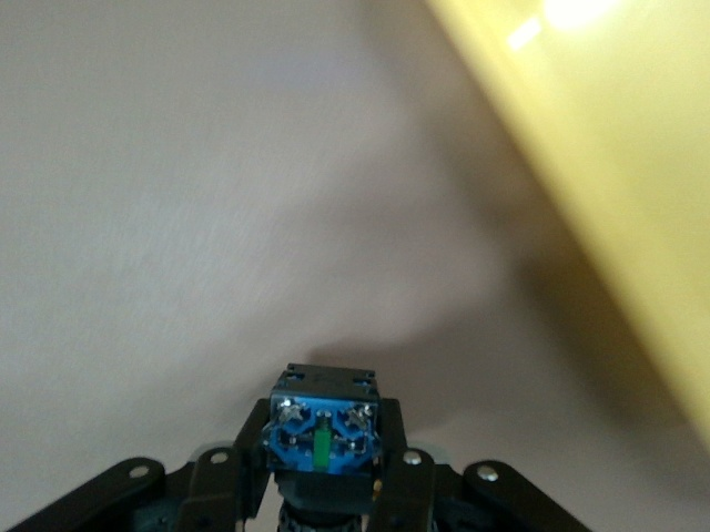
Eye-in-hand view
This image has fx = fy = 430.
Under 10 cm from the camera, pixel <184, 131>?
no
Pixel <473, 42> — depth in cm? Reply in plain English.
Roughly 16 cm.
Can you see whether pixel <113, 436> or pixel <591, 215> is farther from the camera? Reply in plain English.
My answer is pixel <113, 436>.
Pixel <476, 303>: less than 40 cm from camera?
yes
How far is pixel <452, 305> from where the picture was taken in cm? Reply in plain English.
Maybe 17 cm.
How far apart, point to point, are pixel <419, 55> and pixel <184, 131> in cm? Reply in plain English.
I get 10 cm.
